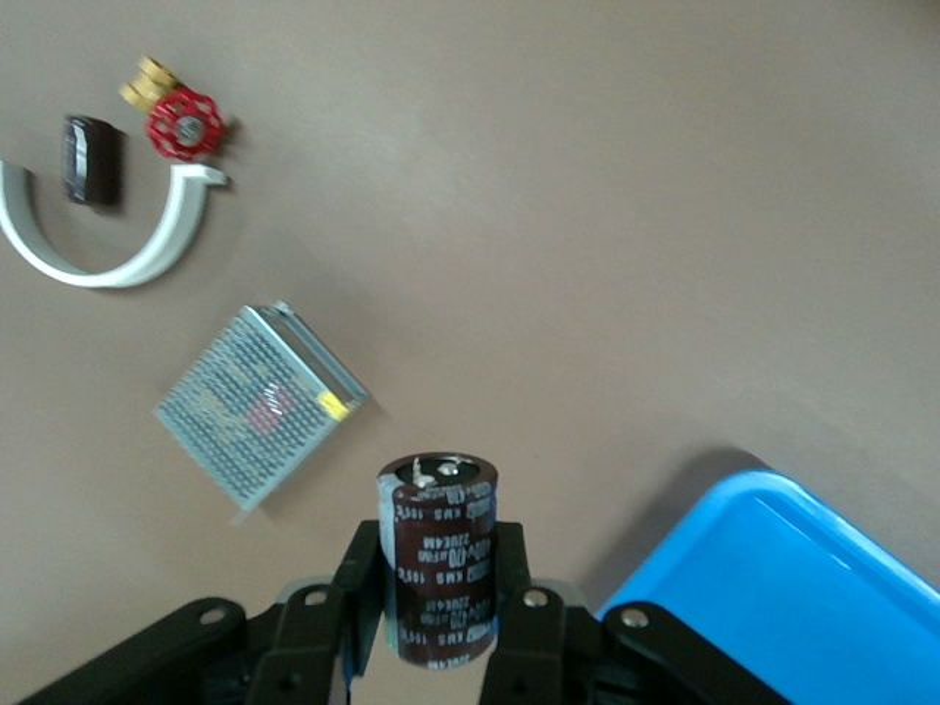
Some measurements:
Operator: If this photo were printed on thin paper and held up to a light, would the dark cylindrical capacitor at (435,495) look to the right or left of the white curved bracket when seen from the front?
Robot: right
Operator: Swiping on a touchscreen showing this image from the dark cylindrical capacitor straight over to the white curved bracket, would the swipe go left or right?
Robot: left
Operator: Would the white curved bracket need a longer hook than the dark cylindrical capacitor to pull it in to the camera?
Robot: yes
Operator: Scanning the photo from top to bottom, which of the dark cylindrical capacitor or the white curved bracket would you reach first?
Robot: the white curved bracket
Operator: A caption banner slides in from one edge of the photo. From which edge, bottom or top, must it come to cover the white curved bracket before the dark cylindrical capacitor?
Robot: top
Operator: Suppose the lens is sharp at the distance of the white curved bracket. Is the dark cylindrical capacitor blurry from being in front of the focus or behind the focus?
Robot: in front of the focus
